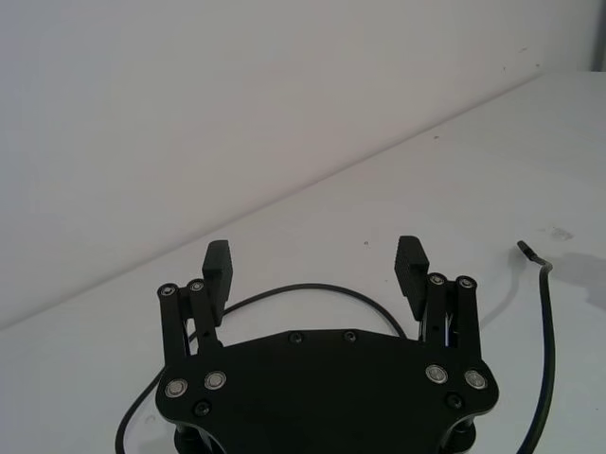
Distance between the point at column 201, row 168 and the point at column 186, row 389 please
Report lengths in centimeters. No need to be exact. Leave out the unit. Answer: 43
Distance between the point at column 423, row 385 and the point at column 307, row 281 please
Report lengths in centimeters. No need to be exact. Leave out the unit. Answer: 29
Distance between the point at column 409, row 390 and the point at column 256, row 33 please
Report lengths in centimeters. No need to be exact. Leave out the unit. Answer: 46
please estimate depth for the point at column 201, row 168
Report lengths in centimeters. No need to be exact. Leave out the unit. Answer: 49
Quick one: depth of the point at column 186, row 389, in centimeters? No need to be exact. Leave out the unit. Answer: 10
